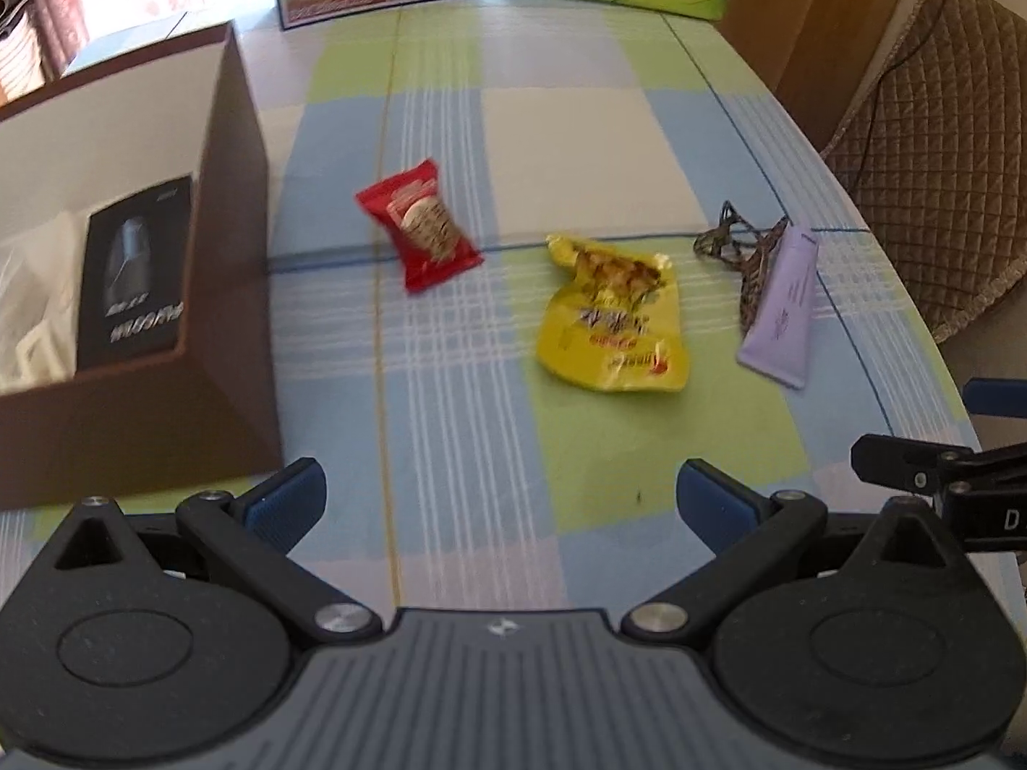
Sweeping your eyes across this photo in one direction, from which side, left or right, should you start so that the yellow wrapper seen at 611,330 is seen before the red candy packet seen at 406,202? -> right
To bring the red candy packet seen at 406,202 toward the yellow wrapper, should the gripper drag it leftward in the image? -> no
If the image is covered over from the top downward, is the yellow wrapper hidden before the red candy packet seen at 406,202? -> no
Does the tall brown box seen at 189,414 come after or before the image centre in a right-to-left scan? -> after
